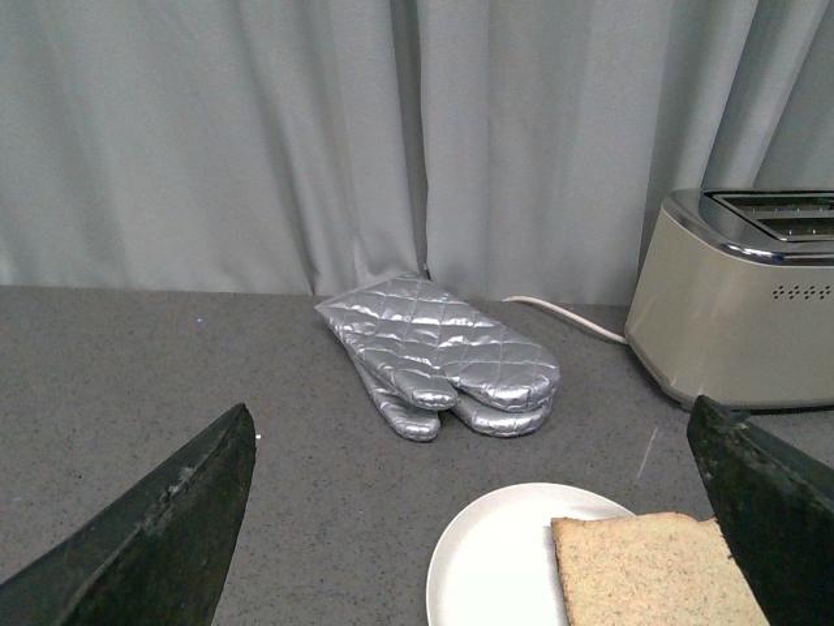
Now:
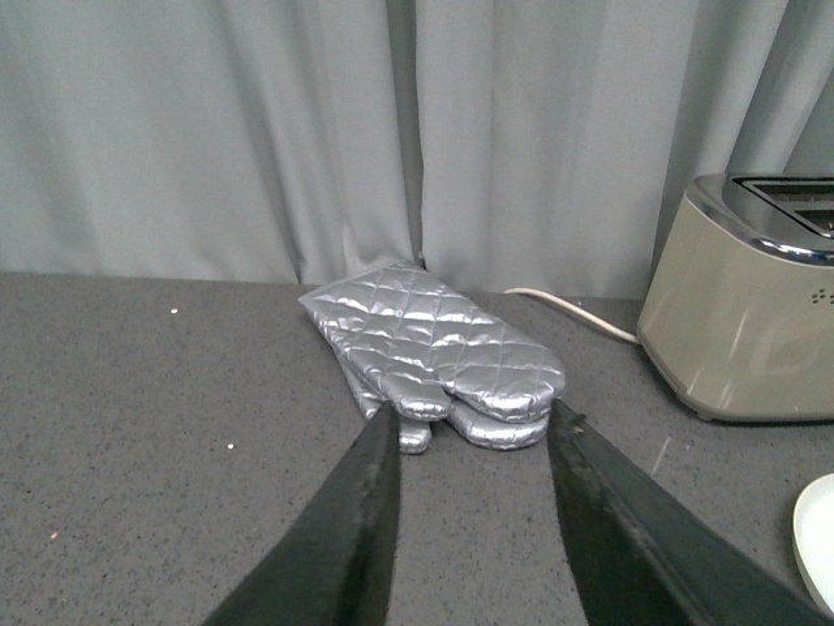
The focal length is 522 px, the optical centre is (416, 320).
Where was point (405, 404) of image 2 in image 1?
[417, 395]
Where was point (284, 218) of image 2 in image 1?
[300, 234]
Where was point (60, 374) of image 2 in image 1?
[99, 377]
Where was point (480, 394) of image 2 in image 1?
[483, 386]
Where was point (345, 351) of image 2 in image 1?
[360, 352]
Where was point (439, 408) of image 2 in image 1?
[447, 398]
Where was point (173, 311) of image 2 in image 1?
[199, 320]
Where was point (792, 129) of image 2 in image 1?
[758, 149]
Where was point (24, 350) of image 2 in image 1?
[64, 355]
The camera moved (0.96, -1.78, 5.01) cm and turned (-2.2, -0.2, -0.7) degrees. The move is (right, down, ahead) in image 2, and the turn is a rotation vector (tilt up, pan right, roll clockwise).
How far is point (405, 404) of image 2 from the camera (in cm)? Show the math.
Same point in image 1: (417, 395)
Lens distortion: small
Corrected for the turn = (417, 395) rotated by (2.2, 0.2, 0.7) degrees = (418, 375)
Shift in y = 375 - 404 = -29 px
Pixels from centre = 375 - 320 = 55 px
Depth = (focal length × move down - pixels from centre × move ahead) / shift = (522 × (-1.78) - 55 × 5.01) / (-29) = (-929.16 - 275.55) / (-29) = -1204.71 / (-29) = 41.5 cm
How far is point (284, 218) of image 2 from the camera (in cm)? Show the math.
Same point in image 1: (300, 234)
Lens distortion: small
Corrected for the turn = (300, 234) rotated by (2.2, 0.2, 0.7) degrees = (302, 212)
Shift in x = 302 - 284 = 18 px
Pixels from centre = 302 - 416 = -114 px
Depth = (focal length × move right - pixels from centre × move ahead) / shift = (522 × 0.96 - (-114) × 5.01) / 18 = (501.12 - (-571.14)) / 18 = 1072.26 / 18 = 59.6 cm
